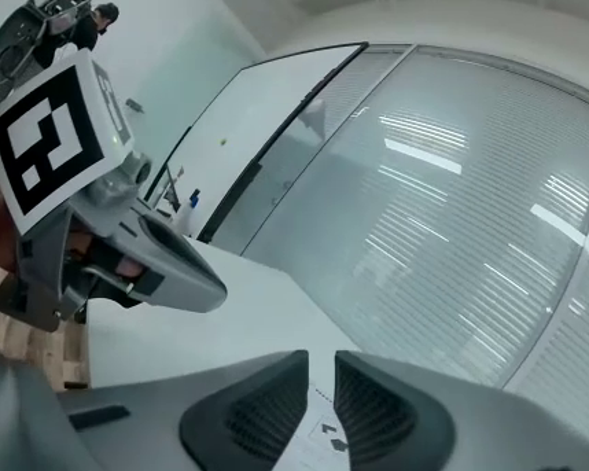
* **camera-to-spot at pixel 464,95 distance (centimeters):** 57.6
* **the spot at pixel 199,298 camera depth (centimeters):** 14.2
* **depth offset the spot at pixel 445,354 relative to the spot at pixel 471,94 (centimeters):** -17.0
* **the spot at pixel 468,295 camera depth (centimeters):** 40.4
